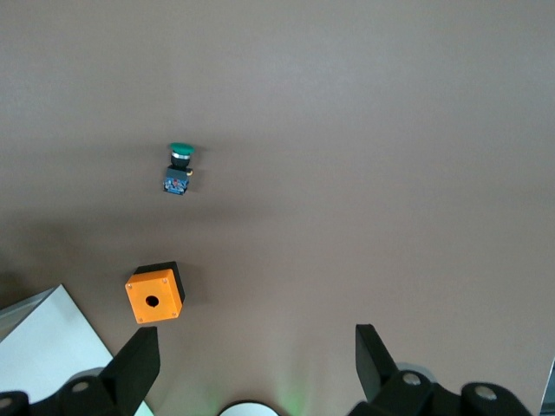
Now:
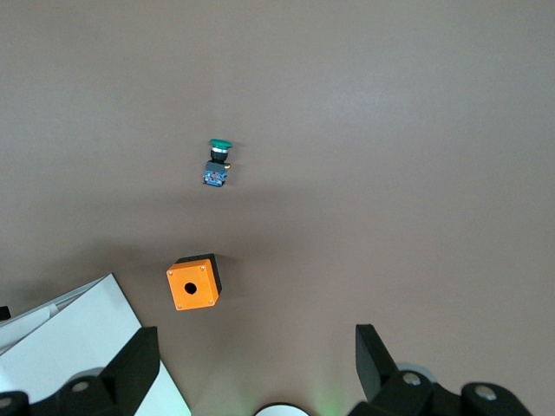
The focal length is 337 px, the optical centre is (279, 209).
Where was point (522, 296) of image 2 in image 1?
[472, 295]
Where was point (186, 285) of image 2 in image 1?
[148, 298]
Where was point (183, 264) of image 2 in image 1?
[143, 276]
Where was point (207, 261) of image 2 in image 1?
[169, 272]
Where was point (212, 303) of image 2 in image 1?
[176, 315]
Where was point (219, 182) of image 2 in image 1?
[181, 190]
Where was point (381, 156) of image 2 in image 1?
[351, 164]
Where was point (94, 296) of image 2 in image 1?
[42, 315]
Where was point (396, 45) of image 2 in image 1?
[370, 50]
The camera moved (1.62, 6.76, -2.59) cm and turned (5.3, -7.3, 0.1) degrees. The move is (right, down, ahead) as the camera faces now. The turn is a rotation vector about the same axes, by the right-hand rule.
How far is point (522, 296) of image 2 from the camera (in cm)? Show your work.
In image 1: (472, 295)
Lens distortion: small
Corrected for the turn = (472, 295) rotated by (-5.3, 7.3, -0.1) degrees = (541, 338)
Parallax in y = 338 − 296 = 42 px
Pixels from centre = 338 − 209 = 129 px
Depth = (focal length × move down − pixels from centre × move ahead) ÷ parallax = (337 × 6.76 − 129 × (-2.59)) ÷ 42 = (2278.12 − (-334.11)) ÷ 42 = 2612.23 ÷ 42 = 62.2 cm
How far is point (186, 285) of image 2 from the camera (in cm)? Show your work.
In image 1: (148, 298)
Lens distortion: small
Corrected for the turn = (148, 298) rotated by (-5.3, 7.3, -0.1) degrees = (193, 328)
Parallax in y = 328 − 285 = 43 px
Pixels from centre = 328 − 209 = 119 px
Depth = (focal length × move down − pixels from centre × move ahead) ÷ parallax = (337 × 6.76 − 119 × (-2.59)) ÷ 43 = (2278.12 − (-308.21)) ÷ 43 = 2586.33 ÷ 43 = 60.1 cm
